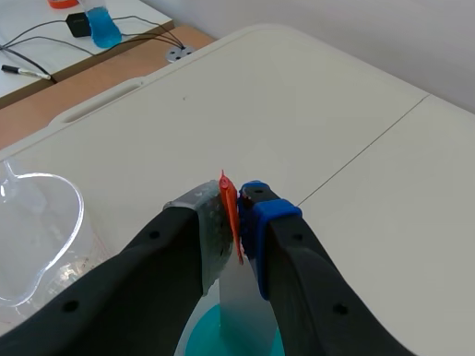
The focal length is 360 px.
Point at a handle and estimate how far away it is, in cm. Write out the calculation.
Position in the image: (132, 85)
Edges: (49, 126), (143, 79)
Size in pixels = sqrt((143 - 49)^2 + (126 - 79)^2) = 105 px
Real size: about 12.2 cm
Depth = focal length * real size / size in pixels = 360 * 12.2 / 105 = 41.8 cm
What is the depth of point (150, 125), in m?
0.39
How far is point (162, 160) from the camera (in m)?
0.36
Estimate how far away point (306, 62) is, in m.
0.45
